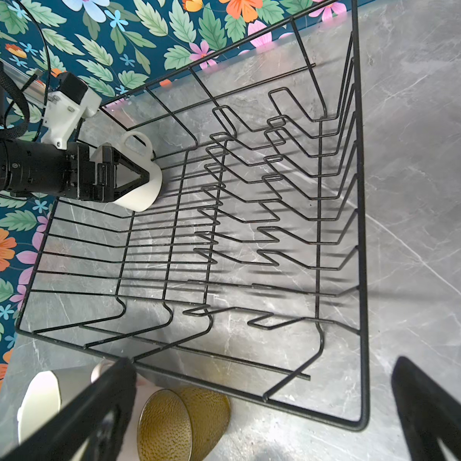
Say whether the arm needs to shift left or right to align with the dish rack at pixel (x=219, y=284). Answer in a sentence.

For alignment with the dish rack at pixel (x=219, y=284), the direction of travel is left.

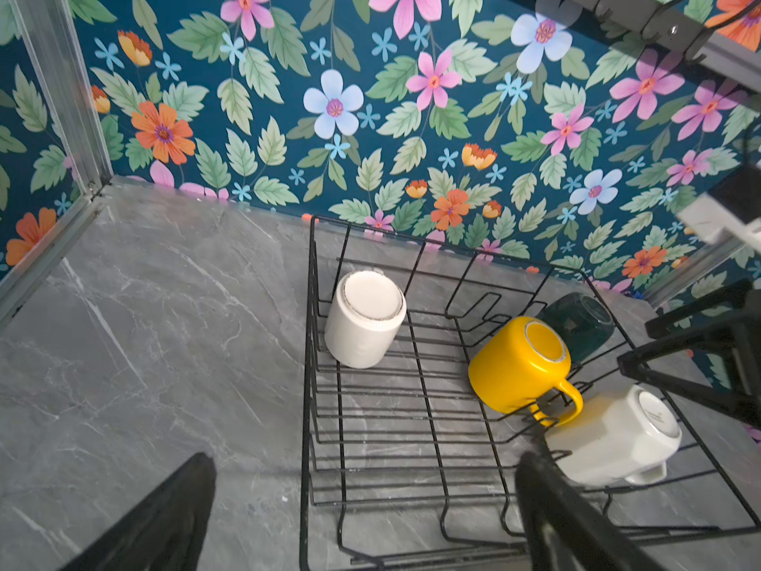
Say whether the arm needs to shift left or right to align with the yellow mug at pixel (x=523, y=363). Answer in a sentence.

For alignment with the yellow mug at pixel (x=523, y=363), the direction of travel is right.

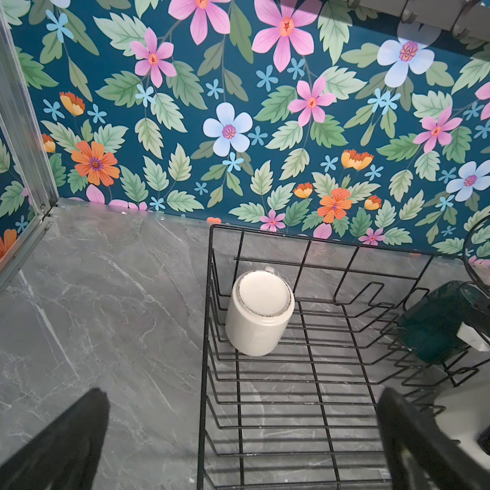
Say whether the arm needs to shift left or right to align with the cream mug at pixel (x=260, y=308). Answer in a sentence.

For alignment with the cream mug at pixel (x=260, y=308), the direction of travel is right.

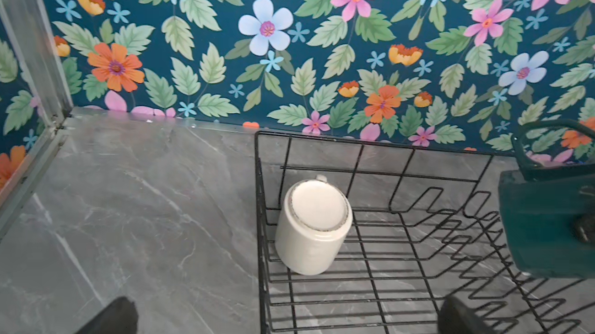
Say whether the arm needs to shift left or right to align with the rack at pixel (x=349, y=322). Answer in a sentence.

For alignment with the rack at pixel (x=349, y=322), the direction of travel is right.

